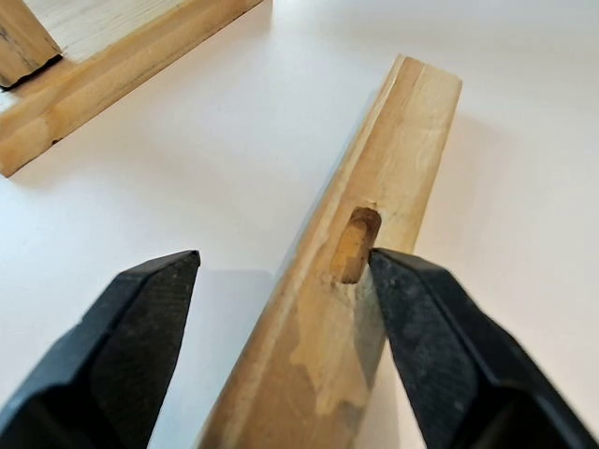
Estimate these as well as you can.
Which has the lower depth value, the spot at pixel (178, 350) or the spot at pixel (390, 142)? the spot at pixel (178, 350)
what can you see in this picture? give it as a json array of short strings ["wooden bar with a slot", "part of a wooden frame-like piece", "two black gripper fingers", "white surface"]
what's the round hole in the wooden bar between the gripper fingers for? the hole in that bar isn't round, it's an elongated slot with rounded ends, and the photo doesn't show what it's for.
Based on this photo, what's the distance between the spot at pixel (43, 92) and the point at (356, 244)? 19.1cm
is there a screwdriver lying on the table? no, there's no screwdriver in view.
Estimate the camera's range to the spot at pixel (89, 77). 17.1cm
